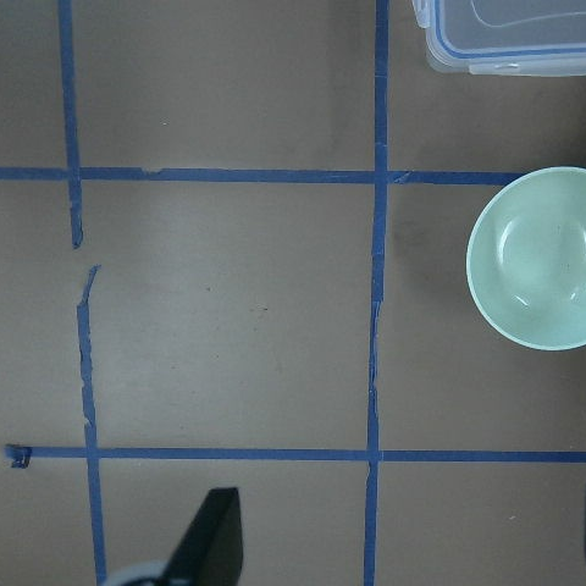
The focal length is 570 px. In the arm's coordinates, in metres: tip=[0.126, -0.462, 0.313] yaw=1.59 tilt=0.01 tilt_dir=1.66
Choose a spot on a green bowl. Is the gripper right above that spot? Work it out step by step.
Green bowl: at (558, 244)
Where the gripper would land: (377, 320)
Gap right in the picture ~ 0.149 m
Gap up in the picture ~ 0.060 m
Picture right, in the arm's axes = (cos(yaw), sin(yaw)) = (cos(1.59), sin(1.59)) = (-0.019, 1.000)
Picture up, in the arm's axes = (-sin(yaw), cos(yaw)) = (-1.000, -0.019)
Move = gap right * picture right + gap up * picture up = 0.149 * (-0.019, 1.000) + 0.060 * (-1.000, -0.019) = (-0.063, 0.148) m
Goal = tip + move = (0.126, -0.462) + (-0.063, 0.148) = (0.063, -0.314) m
Distance to move = sqrt((-0.063)**2 + 0.148**2) = 0.161 m
Lined up (within 0.02 m)? 0.161 >= 0.02, so no
